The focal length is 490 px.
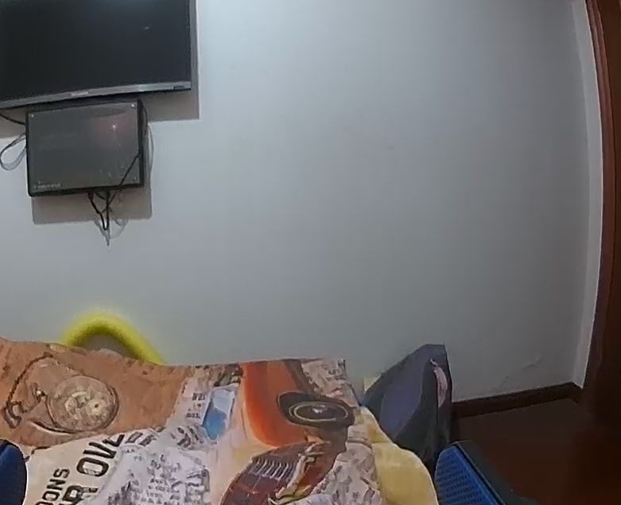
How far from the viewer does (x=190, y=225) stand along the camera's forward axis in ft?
5.196

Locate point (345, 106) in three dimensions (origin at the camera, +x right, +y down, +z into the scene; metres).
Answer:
(0.132, -0.509, 1.664)

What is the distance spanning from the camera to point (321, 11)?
1.610 m

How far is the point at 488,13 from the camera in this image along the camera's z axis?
1.766 m

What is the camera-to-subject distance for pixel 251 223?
1.632 meters

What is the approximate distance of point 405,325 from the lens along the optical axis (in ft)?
5.952

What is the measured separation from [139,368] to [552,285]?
1734mm

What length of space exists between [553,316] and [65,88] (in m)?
2.112

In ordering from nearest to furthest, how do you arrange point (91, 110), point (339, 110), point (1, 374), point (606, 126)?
point (1, 374)
point (91, 110)
point (339, 110)
point (606, 126)

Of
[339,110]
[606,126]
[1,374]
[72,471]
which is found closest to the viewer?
[72,471]

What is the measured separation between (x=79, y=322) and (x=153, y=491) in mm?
1192

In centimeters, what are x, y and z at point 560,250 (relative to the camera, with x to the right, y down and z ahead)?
(110.0, -3.9, 196.3)

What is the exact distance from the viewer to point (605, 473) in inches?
57.04

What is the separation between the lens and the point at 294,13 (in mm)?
1589

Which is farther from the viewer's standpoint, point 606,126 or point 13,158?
point 606,126

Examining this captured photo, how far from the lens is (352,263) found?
68.17 inches

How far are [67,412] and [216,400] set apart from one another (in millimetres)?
299

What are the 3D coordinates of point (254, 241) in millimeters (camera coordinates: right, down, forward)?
(-188, -38, 1640)

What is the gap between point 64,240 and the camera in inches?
58.64

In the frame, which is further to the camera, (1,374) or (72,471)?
(1,374)

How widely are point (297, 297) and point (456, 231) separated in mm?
661

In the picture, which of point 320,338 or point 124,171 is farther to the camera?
point 320,338

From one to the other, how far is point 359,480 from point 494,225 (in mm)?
1481
